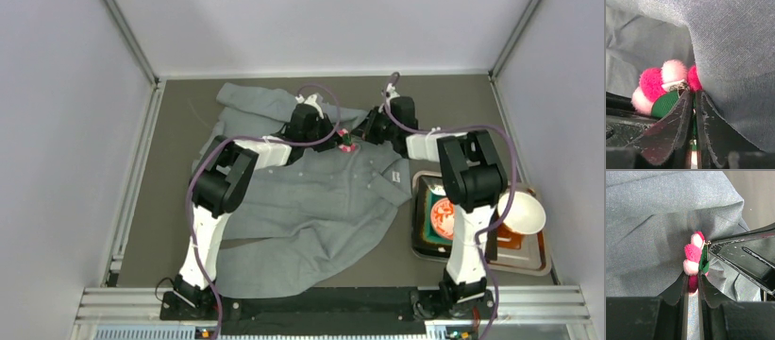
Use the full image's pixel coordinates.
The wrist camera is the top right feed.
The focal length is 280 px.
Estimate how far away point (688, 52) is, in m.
0.185
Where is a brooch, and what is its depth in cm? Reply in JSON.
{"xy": [658, 84], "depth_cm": 15.4}
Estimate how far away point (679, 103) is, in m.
0.121
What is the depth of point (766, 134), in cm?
13.3
